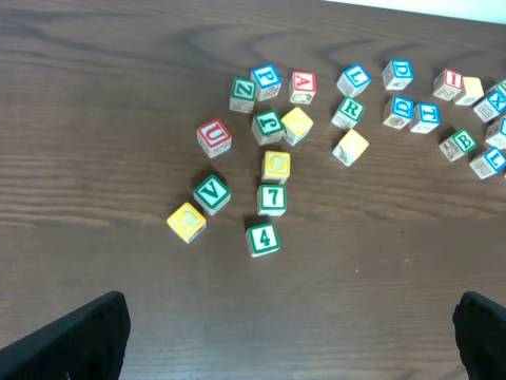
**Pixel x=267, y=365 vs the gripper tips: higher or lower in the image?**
Lower.

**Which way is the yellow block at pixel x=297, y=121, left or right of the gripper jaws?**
Right.

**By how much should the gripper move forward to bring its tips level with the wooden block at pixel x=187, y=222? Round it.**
Roughly 24 centimetres.

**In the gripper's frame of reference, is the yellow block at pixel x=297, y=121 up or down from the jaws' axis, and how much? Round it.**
4 centimetres down.

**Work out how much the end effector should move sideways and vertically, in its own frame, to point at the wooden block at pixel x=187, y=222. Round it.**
11 centimetres left; 12 centimetres down.

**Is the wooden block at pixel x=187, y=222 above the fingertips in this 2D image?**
Yes.

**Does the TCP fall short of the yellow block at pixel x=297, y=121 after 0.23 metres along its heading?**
Yes.

